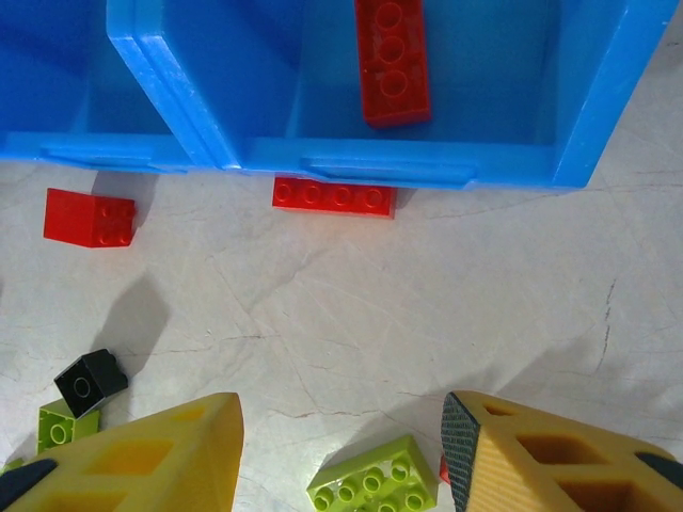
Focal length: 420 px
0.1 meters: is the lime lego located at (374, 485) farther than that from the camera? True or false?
True.
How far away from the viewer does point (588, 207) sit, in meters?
0.200 meters.
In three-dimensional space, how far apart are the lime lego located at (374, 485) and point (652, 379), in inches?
5.7 inches.
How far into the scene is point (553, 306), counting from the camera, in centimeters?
20.7 centimeters.
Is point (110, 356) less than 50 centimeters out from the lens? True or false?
True.
